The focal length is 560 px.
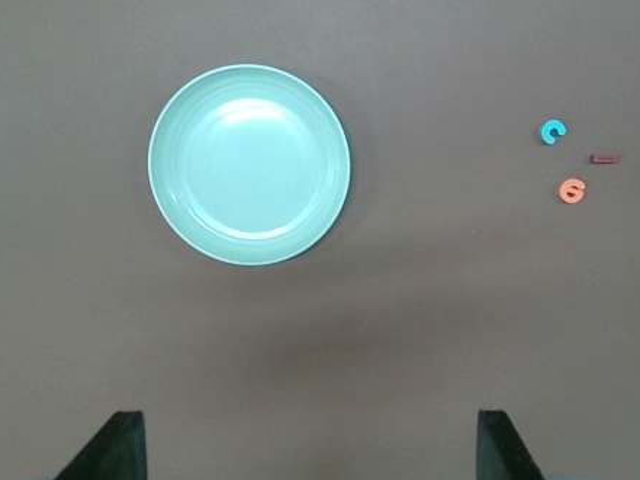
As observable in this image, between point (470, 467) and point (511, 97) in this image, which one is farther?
point (470, 467)

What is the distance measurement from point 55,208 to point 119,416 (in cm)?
49.6

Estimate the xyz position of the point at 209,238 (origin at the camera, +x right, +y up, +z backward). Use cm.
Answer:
(-11.1, 0.2, -57.6)

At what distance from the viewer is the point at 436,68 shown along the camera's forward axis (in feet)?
1.807

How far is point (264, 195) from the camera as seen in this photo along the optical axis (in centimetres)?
57.3

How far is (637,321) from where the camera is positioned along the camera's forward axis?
1.962 ft

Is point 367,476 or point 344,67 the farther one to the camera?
point 367,476

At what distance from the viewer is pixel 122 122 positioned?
57.0 cm

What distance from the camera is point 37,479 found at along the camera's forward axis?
654mm

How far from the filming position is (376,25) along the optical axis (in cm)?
54.4

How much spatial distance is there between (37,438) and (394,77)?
55.0 cm

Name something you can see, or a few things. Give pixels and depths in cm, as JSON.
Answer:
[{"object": "green plate", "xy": [250, 164], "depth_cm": 56.8}]

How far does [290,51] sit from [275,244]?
7.63 inches

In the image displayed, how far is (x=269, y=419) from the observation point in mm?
631

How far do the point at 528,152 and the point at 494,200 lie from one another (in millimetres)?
61

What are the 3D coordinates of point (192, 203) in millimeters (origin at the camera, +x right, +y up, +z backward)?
(-128, 37, -574)

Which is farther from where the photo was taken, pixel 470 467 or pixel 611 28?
pixel 470 467

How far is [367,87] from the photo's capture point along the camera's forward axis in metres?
0.556
